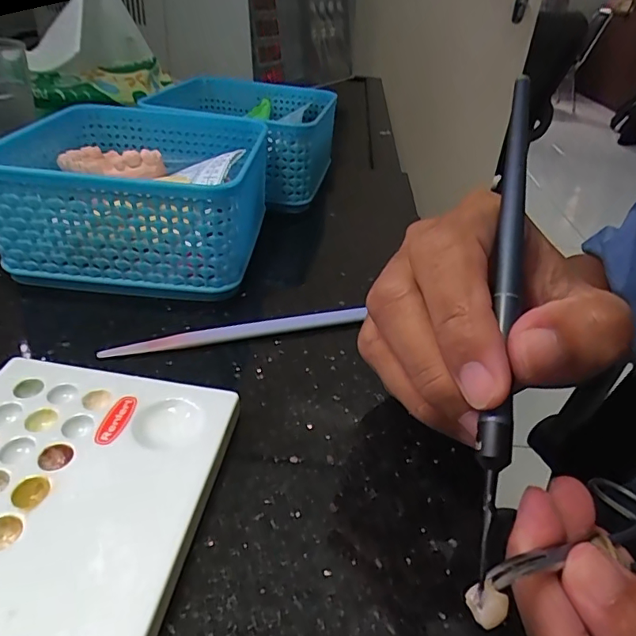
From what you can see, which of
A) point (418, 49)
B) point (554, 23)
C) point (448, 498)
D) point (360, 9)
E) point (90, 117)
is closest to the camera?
point (448, 498)

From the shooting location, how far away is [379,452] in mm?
191

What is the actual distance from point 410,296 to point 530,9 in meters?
1.117

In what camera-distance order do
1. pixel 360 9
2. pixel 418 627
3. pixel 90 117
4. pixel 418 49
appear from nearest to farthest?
pixel 418 627 < pixel 90 117 < pixel 360 9 < pixel 418 49

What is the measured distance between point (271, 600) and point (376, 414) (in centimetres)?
8.5

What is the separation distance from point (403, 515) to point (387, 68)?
97.7 centimetres

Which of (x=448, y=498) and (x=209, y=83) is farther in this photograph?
(x=209, y=83)

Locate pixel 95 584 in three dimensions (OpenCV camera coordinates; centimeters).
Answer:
(-6.0, 7.2, 13.3)

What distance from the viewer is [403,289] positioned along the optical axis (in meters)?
0.145

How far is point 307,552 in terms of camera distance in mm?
156

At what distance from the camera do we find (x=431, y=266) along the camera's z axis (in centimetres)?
13.5

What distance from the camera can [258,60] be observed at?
0.588m

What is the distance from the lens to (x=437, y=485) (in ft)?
0.589

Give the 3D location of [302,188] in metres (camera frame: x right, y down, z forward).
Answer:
(-0.011, -0.093, 0.358)

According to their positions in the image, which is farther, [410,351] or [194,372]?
[194,372]

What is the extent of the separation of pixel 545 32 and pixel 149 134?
4.473ft

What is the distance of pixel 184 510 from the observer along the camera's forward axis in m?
0.152

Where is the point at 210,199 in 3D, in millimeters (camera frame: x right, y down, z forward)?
(-50, -55, 229)

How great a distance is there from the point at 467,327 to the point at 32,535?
0.443 feet

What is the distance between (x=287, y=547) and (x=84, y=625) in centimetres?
5.9

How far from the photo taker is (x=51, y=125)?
0.303 metres

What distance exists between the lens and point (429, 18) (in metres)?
1.034

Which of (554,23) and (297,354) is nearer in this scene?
(297,354)
